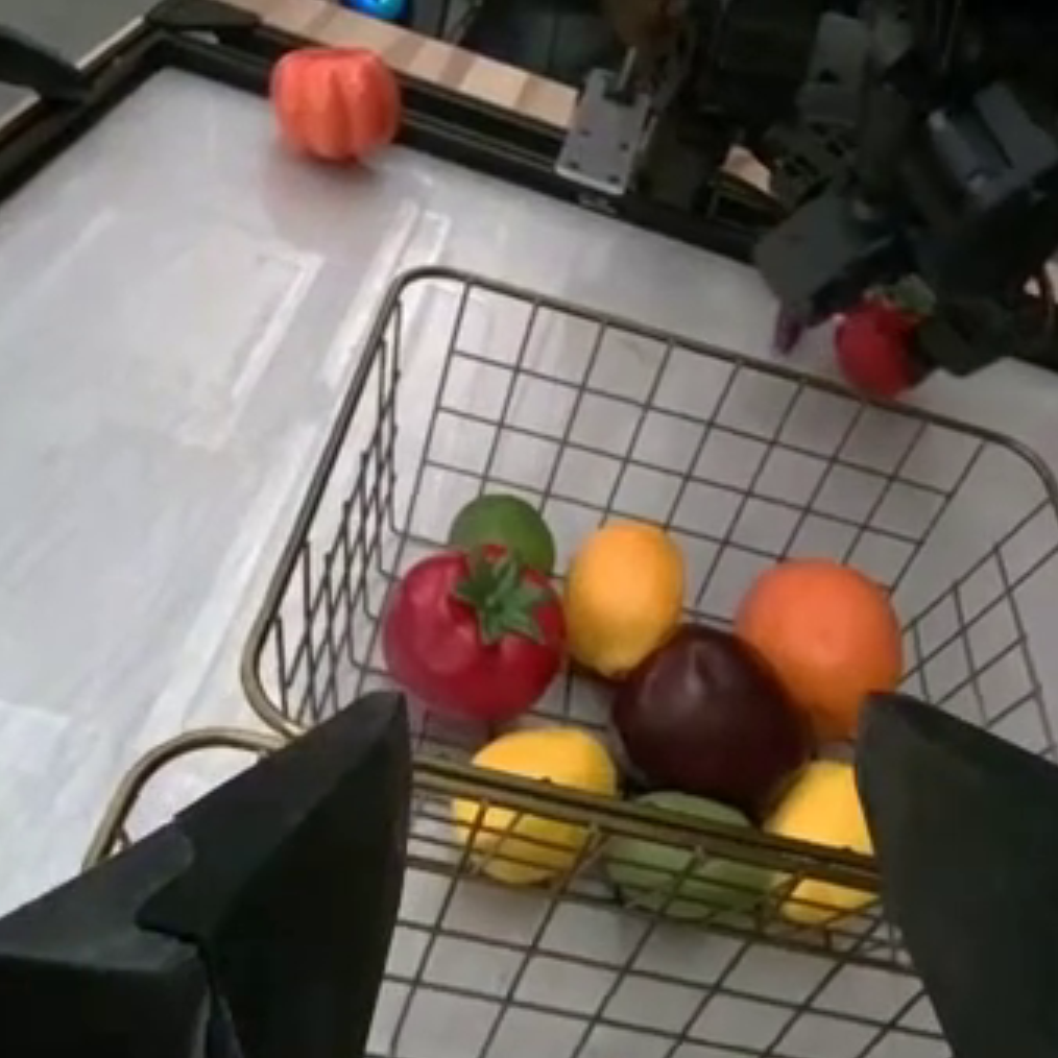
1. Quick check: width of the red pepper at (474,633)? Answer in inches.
Probably around 2.6in.
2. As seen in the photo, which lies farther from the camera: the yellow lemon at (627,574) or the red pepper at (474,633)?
It's the yellow lemon.
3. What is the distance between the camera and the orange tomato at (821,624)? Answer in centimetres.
I'd say 41.4cm.
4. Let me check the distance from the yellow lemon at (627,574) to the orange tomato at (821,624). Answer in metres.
About 0.082m, straight-line.
